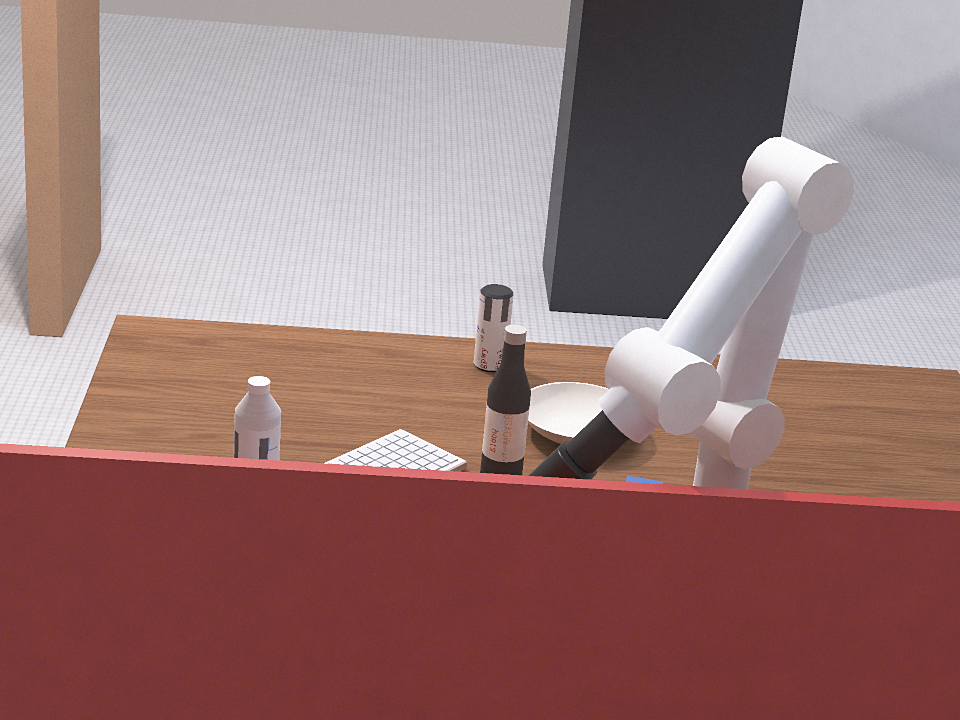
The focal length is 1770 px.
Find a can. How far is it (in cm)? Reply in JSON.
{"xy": [492, 325], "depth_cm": 278.0}
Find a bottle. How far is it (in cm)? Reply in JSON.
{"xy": [507, 409], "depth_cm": 243.5}
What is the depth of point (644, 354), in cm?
205.7
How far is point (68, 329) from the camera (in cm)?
425.8
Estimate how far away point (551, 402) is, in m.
2.701
